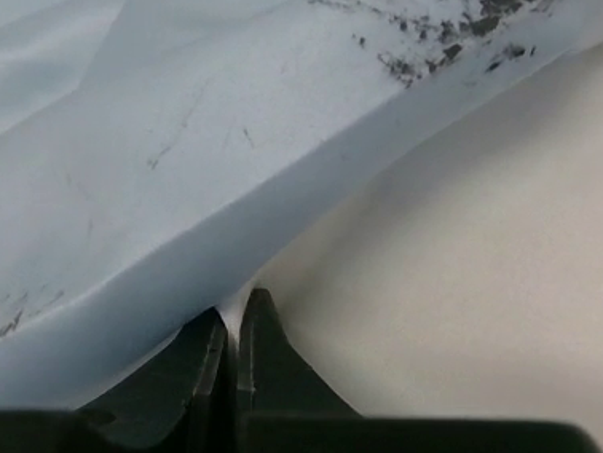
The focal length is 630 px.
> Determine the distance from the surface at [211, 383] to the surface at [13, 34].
The distance is about 290 millimetres.
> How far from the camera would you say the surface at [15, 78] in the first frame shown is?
Roughly 306 millimetres from the viewpoint.
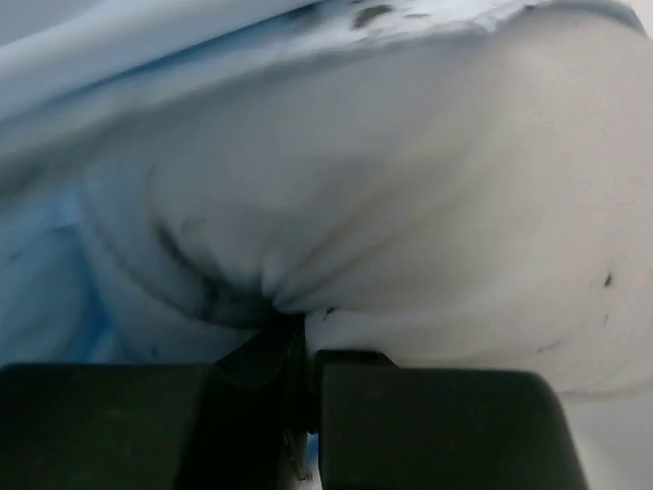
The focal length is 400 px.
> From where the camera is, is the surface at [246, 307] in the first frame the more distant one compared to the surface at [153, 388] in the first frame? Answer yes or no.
Yes.
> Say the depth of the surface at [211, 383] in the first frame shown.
Its depth is about 91 millimetres.
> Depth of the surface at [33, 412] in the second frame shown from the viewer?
It's about 31 millimetres away.
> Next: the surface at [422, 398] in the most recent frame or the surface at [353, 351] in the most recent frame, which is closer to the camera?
The surface at [422, 398] in the most recent frame sits closer.
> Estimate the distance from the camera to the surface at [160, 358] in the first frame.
About 100 millimetres.
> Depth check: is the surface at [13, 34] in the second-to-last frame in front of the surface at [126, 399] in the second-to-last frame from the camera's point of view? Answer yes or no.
No.
